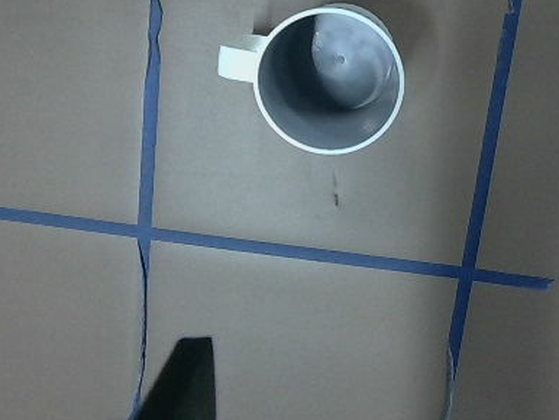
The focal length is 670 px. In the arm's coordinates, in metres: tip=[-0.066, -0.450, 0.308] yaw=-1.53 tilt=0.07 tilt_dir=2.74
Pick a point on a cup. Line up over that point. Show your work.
Cup: pixel (326, 80)
Where the gripper would land: (394, 116)
Gap right in the image ~ -0.047 m
Gap up in the image ~ 0.027 m
Image right, in the arm's axes = (cos(yaw), sin(yaw)) = (cos(-1.53), sin(-1.53)) = (0.041, -0.999)
Image up, in the arm's axes = (-sin(yaw), cos(yaw)) = (0.999, 0.041)
Move = gap right * image right + gap up * image up = -0.047 * (0.041, -0.999) + 0.027 * (0.999, 0.041) = (0.025, 0.048) m
Goal = tip + move = (-0.066, -0.450) + (0.025, 0.048) = (-0.041, -0.402) m
Length of the move = sqrt(0.025**2 + 0.048**2) = 0.054 m
Already lined up (within 0.02 m)? 0.054 >= 0.02, so no
